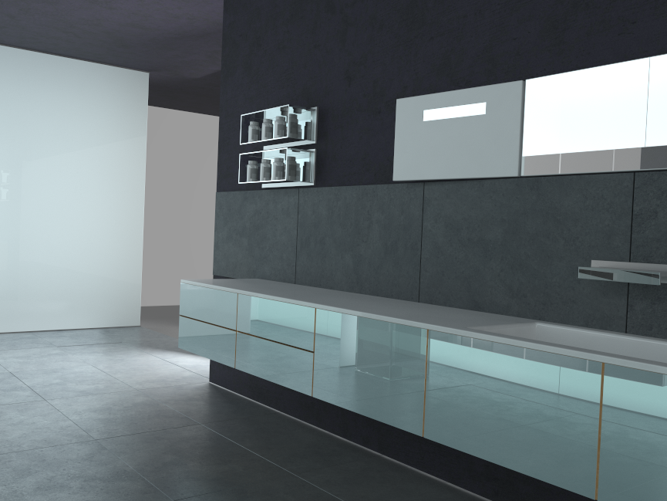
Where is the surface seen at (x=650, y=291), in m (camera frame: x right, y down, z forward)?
(1.49, 0.19, 3.20)

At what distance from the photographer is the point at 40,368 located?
7018 mm

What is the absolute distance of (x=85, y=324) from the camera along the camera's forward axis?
9.76 metres

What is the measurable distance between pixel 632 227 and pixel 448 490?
74.8 inches

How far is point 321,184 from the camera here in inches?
208

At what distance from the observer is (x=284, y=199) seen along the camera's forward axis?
5.68 meters

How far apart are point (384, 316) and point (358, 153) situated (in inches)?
68.0

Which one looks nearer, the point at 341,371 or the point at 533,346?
the point at 533,346

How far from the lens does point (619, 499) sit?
8.31 feet

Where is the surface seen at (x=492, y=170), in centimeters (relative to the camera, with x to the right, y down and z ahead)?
(91, -45, 391)

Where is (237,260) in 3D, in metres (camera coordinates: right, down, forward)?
(-0.88, 0.09, 6.27)

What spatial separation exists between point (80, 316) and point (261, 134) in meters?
5.19

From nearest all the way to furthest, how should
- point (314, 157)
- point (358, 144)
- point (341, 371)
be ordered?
point (341, 371)
point (358, 144)
point (314, 157)

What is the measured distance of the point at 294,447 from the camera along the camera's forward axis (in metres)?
4.79

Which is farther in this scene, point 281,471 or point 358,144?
point 358,144

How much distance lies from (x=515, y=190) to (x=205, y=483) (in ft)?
8.12

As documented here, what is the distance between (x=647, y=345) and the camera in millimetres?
3112

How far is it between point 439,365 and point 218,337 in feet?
7.27

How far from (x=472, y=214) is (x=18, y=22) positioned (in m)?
6.37

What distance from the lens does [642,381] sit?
8.11 feet

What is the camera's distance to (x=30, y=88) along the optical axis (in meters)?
9.17

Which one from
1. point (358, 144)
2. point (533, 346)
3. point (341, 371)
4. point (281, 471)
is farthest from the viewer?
point (358, 144)
